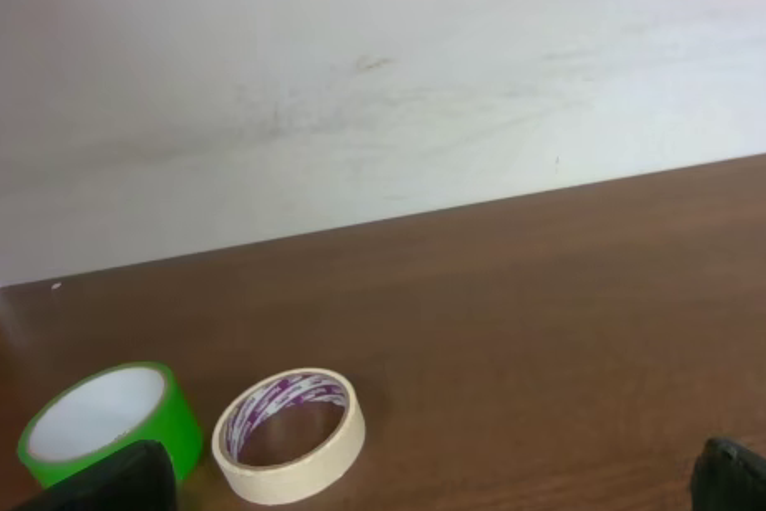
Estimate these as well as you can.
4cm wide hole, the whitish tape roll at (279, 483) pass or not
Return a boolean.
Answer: false
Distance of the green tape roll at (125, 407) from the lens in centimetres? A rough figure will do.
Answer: 36cm
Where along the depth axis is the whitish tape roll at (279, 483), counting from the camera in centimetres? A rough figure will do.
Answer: 30cm
